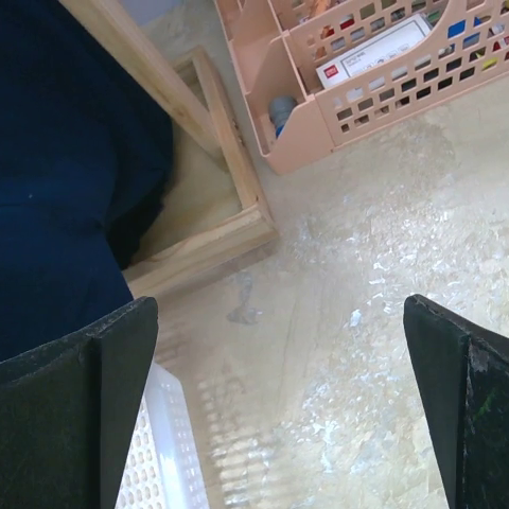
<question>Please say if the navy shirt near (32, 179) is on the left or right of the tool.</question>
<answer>left</answer>
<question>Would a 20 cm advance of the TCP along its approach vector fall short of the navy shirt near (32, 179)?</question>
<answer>no</answer>
